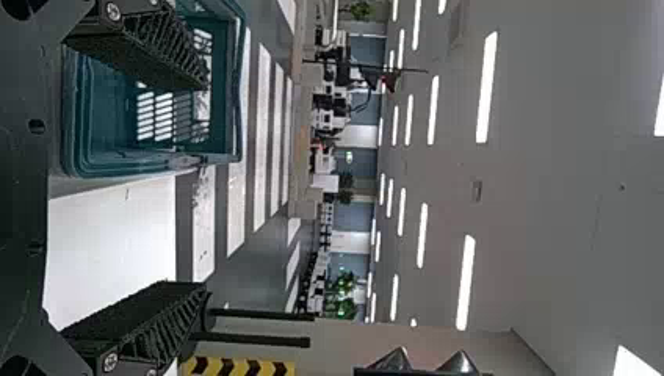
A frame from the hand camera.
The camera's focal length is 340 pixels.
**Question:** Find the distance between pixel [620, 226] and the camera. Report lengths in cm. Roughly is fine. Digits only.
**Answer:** 197

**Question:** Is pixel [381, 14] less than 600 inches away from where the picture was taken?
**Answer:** Yes.

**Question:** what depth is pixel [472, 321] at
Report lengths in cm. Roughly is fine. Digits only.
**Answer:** 395

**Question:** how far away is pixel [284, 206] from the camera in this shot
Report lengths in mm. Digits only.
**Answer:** 6171

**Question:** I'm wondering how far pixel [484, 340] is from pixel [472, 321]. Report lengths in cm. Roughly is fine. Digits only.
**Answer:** 114

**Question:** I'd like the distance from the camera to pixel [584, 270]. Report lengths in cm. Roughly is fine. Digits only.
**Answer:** 224

